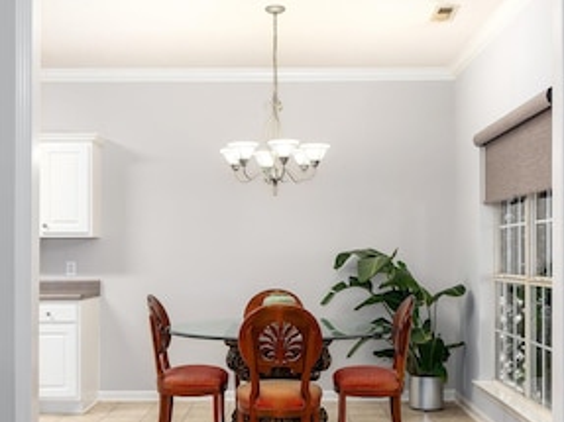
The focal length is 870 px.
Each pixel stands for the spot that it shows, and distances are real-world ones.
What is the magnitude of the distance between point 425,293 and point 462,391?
833mm

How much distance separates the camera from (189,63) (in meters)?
6.63

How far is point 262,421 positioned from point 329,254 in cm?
226

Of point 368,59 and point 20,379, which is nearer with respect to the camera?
point 20,379

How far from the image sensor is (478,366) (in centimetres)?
604

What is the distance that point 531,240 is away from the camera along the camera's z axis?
5.19m

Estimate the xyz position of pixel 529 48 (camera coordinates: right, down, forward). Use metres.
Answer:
(1.34, -0.88, 4.78)

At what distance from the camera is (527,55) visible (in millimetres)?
4817

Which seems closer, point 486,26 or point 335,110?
point 486,26

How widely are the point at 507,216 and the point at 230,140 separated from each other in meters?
2.25

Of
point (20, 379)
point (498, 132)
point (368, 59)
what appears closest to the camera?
point (20, 379)

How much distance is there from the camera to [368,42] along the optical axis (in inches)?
234

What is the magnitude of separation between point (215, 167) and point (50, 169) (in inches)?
48.9

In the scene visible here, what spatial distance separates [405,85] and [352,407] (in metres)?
2.52

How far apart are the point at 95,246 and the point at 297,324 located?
3.11 m

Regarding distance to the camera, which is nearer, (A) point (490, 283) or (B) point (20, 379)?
(B) point (20, 379)

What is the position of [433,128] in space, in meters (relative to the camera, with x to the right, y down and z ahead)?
(1.18, -0.64, 6.85)

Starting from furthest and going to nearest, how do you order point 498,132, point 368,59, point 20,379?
point 368,59 > point 498,132 > point 20,379

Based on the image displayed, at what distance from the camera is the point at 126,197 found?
6814 mm

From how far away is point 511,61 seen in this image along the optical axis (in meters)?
5.14

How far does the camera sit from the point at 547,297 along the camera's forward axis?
4.90 m

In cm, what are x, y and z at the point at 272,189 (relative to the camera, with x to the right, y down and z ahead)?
(-8, -16, 680)

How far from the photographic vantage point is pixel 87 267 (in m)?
6.79
